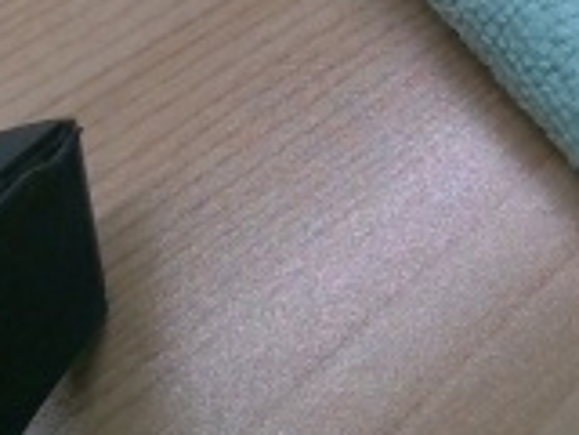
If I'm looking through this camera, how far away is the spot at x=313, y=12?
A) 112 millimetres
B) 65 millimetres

A

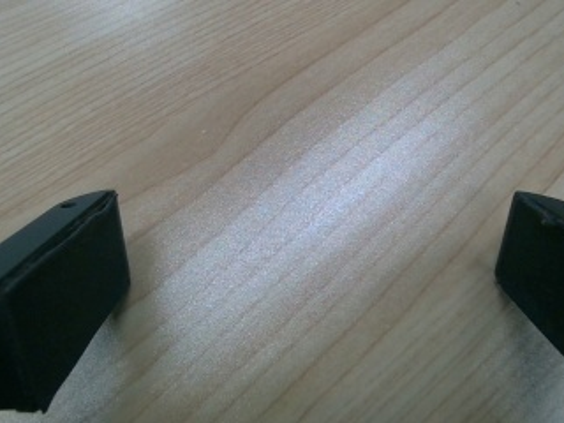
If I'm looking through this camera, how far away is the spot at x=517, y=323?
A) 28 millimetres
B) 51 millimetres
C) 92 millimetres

C

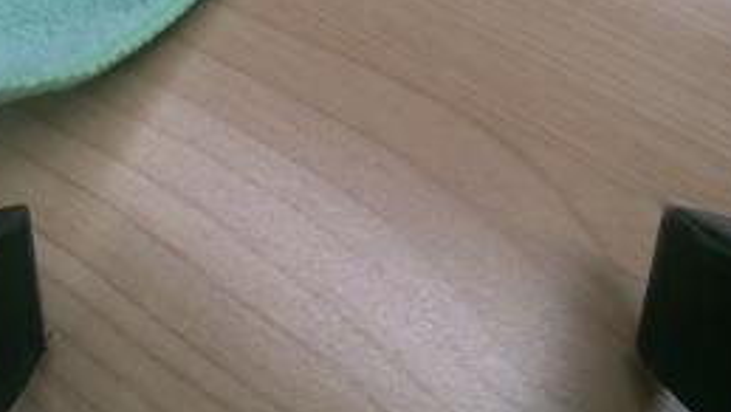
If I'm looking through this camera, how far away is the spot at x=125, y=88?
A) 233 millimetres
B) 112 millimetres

B

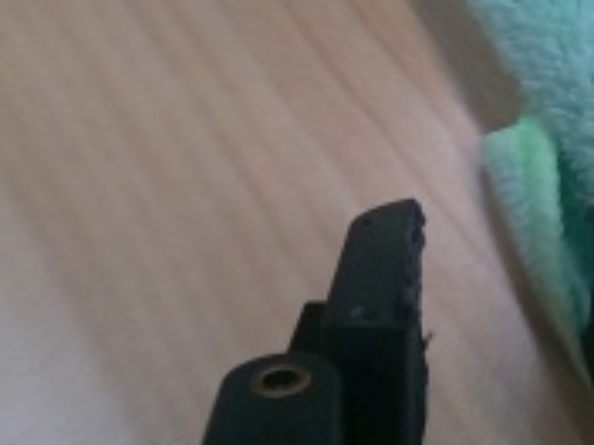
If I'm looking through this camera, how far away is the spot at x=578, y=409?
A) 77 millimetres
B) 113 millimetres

B

